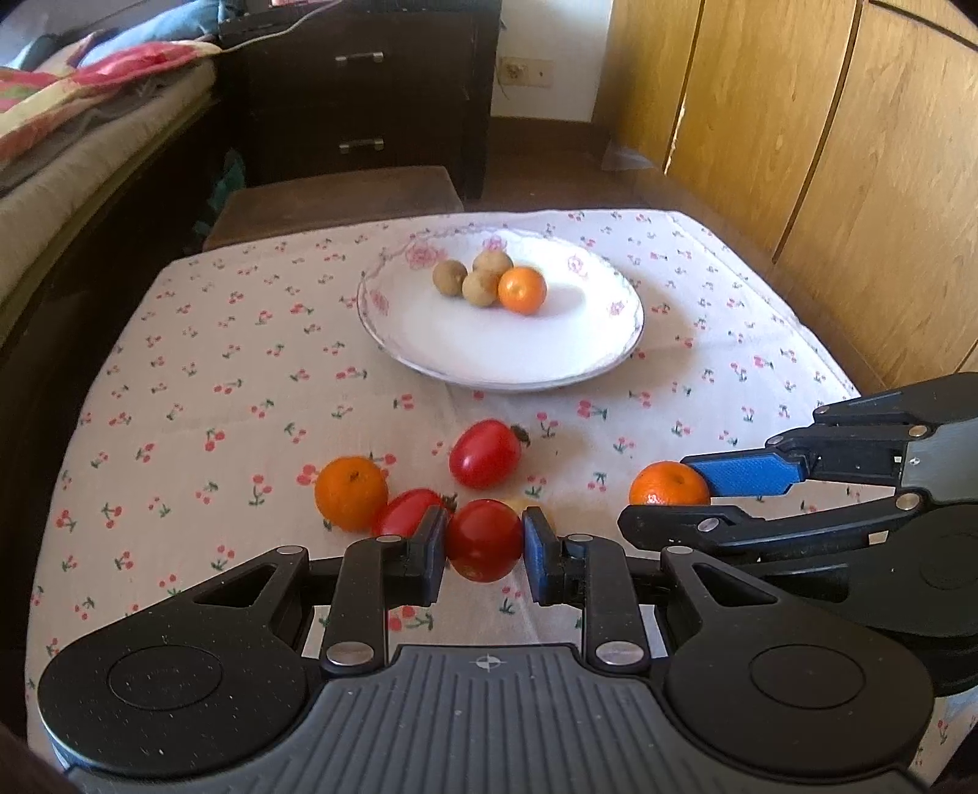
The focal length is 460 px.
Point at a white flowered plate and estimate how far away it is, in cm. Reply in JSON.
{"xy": [585, 329], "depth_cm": 30.3}
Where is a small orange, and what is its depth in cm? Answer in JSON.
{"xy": [351, 486], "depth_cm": 19.1}
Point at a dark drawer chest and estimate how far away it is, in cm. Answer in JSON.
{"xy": [371, 83], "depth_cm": 71.4}
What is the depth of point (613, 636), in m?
0.065
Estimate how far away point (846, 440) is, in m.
0.125
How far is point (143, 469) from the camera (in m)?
0.205
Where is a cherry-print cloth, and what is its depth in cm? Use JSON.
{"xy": [246, 373], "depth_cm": 26.4}
